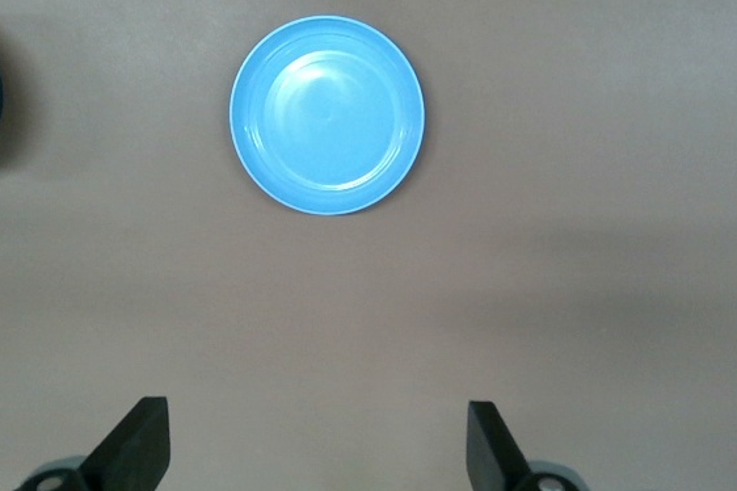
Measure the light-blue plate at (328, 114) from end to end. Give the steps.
Physical size ≈ 20.0 cm
Edge pixels: (327, 16), (327, 214)
Apparent size = 214 - 16 = 198 px
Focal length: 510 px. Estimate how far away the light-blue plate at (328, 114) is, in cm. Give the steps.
Depth = focal length * physical size / apparent size = 510 * 20.0 / 198 = 51.5 cm
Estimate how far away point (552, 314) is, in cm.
56.9
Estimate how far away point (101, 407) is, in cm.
63.7
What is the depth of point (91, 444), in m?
0.651
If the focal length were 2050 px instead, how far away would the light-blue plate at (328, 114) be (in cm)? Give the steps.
Depth = focal length * physical size / apparent size = 2050 * 20.0 / 198 = 207.1 cm
